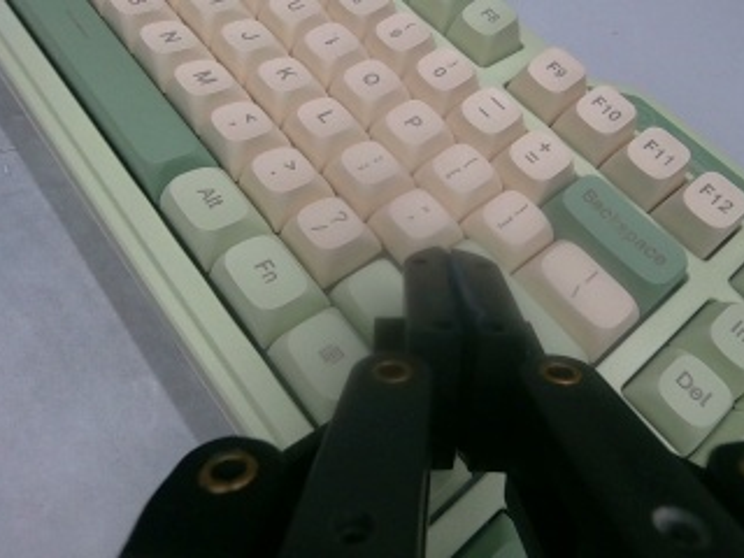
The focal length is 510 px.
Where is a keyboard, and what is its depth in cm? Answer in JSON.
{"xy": [294, 138], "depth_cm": 13.3}
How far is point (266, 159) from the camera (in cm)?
12.2
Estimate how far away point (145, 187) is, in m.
0.123
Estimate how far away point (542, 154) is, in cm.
13.3
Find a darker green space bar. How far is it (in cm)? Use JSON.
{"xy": [145, 131], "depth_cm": 12.2}
